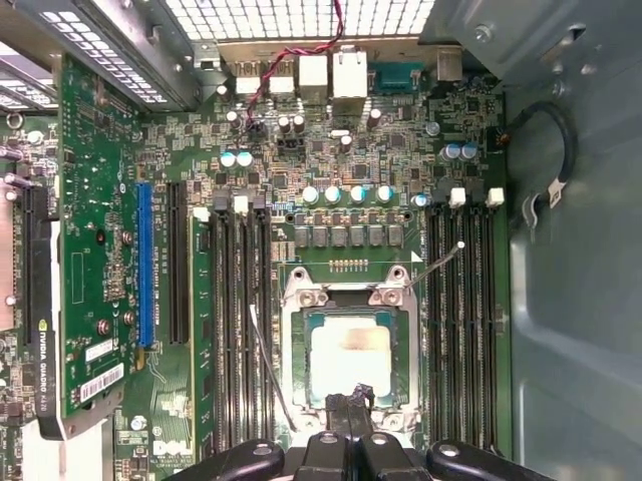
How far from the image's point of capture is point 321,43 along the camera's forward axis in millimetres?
195

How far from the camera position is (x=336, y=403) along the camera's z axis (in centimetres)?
15.5

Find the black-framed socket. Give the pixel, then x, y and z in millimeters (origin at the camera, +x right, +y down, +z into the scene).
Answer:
(309, 352), at (-6, 58, 218)

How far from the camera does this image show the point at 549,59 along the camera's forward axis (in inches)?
6.17

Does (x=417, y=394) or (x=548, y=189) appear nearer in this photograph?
(x=548, y=189)

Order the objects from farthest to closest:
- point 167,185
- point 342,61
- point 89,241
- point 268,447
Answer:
1. point 167,185
2. point 342,61
3. point 89,241
4. point 268,447

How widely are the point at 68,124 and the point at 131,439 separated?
173 mm

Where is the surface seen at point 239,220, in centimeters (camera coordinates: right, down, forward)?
(-4.5, -1.4, 22.1)

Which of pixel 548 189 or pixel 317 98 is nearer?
pixel 548 189

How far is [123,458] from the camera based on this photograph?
22.5 cm

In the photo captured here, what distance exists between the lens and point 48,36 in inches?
5.79

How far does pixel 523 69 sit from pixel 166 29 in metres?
0.158

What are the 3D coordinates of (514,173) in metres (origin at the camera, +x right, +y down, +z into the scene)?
(0.109, -0.040, 0.221)

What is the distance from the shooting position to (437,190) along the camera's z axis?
20.8cm

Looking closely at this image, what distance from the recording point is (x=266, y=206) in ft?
0.738

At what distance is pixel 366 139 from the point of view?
0.227 metres

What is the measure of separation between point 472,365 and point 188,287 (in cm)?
16.6

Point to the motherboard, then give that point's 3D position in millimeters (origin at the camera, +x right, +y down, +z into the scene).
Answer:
(332, 150), at (7, -54, 227)

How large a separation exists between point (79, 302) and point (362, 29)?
175 mm

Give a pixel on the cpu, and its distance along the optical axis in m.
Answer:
[350, 346], 0.216 m
